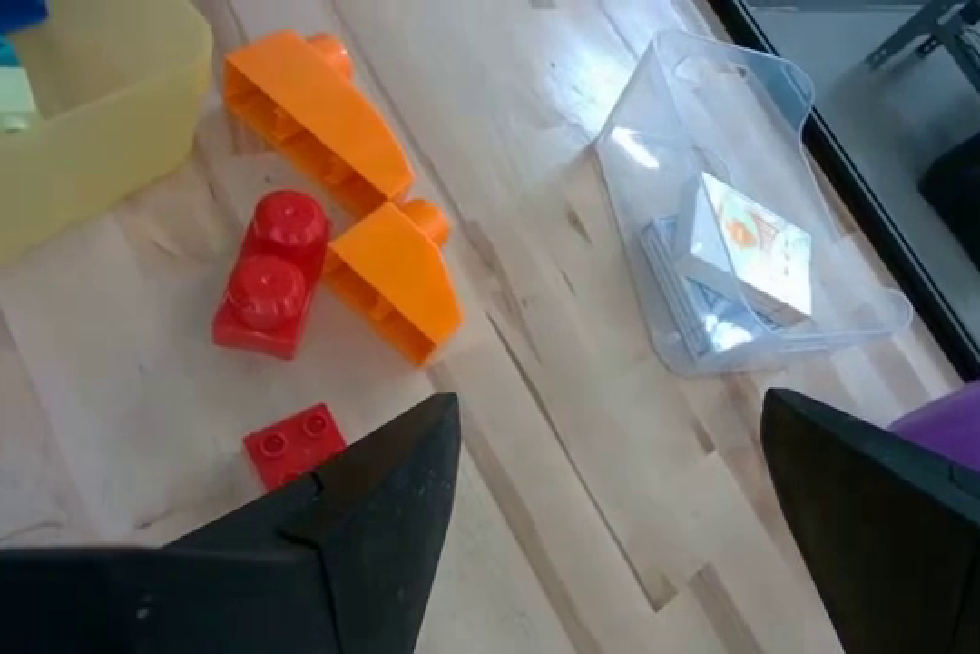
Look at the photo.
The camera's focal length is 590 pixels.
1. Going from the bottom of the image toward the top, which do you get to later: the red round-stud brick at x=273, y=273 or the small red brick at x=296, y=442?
The red round-stud brick
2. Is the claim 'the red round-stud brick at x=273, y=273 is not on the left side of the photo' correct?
No
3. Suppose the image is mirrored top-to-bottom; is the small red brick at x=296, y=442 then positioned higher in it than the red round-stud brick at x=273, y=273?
Yes
